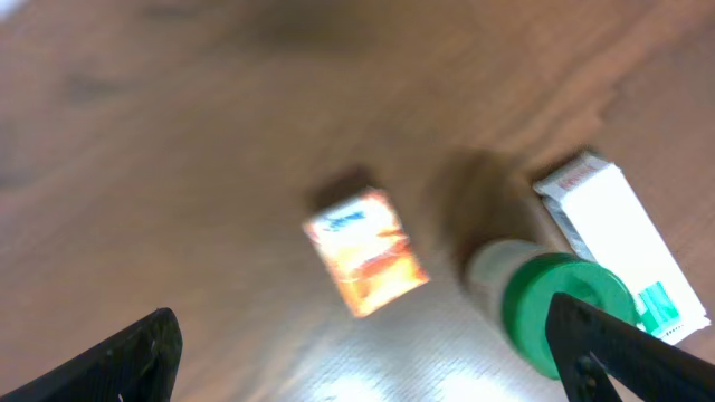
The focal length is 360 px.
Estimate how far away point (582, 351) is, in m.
0.080
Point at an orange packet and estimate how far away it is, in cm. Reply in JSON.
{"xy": [359, 238], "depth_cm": 24.8}
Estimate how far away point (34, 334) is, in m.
0.271
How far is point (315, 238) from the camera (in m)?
0.273
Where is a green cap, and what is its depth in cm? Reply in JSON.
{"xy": [554, 273], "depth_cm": 19.2}
